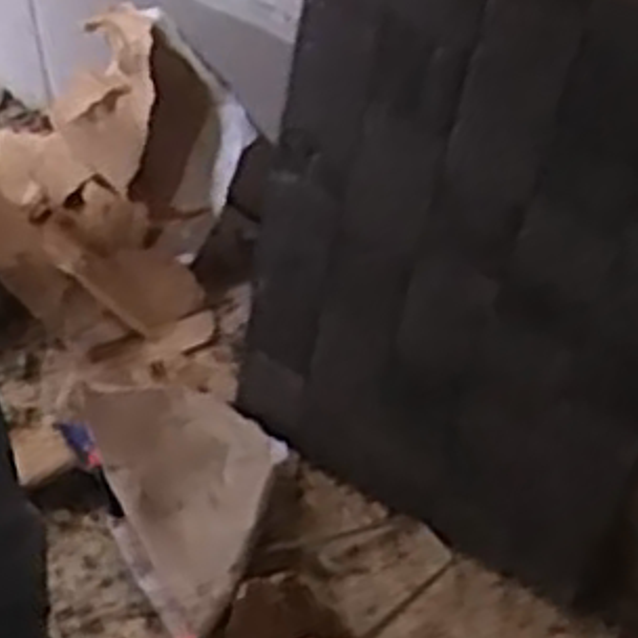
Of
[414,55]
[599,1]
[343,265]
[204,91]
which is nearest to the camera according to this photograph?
[599,1]

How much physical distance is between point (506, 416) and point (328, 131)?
22.6 cm

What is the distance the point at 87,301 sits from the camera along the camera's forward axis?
108.0 cm

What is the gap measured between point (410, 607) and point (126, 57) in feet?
1.585

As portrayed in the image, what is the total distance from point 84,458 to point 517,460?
0.327m

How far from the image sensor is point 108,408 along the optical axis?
3.423ft

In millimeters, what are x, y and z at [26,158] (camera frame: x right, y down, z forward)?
(-248, -136, 1126)

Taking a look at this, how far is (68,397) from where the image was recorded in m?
1.046

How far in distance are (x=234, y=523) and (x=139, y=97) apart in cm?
34.7

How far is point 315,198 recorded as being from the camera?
0.915 m

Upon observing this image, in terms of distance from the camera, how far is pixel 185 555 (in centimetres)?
96.3

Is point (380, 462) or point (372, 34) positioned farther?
point (380, 462)

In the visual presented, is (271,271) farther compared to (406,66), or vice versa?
(271,271)

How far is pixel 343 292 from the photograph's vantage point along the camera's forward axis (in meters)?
0.930

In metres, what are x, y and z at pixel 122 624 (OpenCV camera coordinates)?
(-0.140, 0.217, 0.955)

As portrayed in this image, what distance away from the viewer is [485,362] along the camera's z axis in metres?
0.889

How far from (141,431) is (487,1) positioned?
0.442m

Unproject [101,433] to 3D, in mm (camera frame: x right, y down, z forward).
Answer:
(-168, 89, 1037)

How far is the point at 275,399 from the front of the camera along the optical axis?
3.296ft

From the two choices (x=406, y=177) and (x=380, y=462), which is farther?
(x=380, y=462)

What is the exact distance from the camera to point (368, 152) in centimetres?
87.3

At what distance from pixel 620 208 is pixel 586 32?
104 mm

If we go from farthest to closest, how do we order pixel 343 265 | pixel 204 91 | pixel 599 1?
pixel 204 91, pixel 343 265, pixel 599 1
